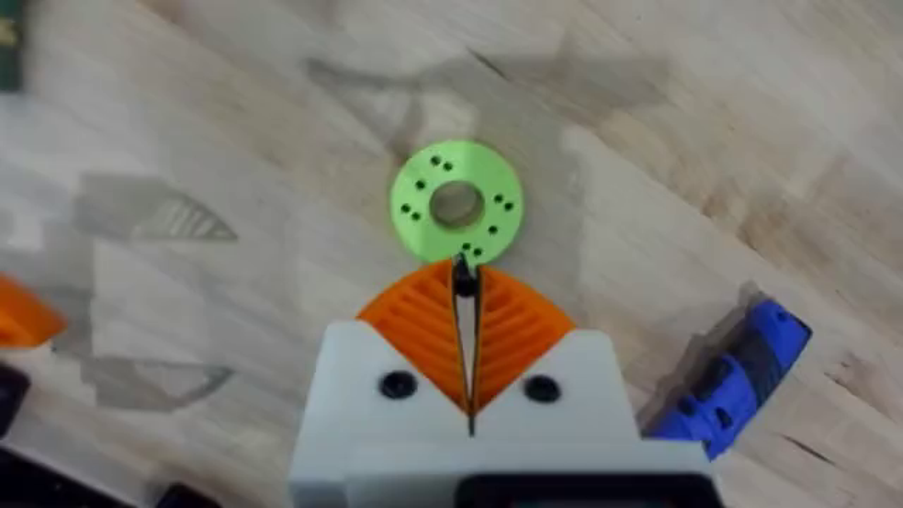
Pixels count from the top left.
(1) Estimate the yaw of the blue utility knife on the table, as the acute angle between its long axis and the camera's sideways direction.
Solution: 57°.
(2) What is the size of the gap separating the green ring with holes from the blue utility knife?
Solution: 17.4cm.
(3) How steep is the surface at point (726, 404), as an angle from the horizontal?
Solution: 16°.
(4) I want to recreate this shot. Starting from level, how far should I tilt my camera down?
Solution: 73°.
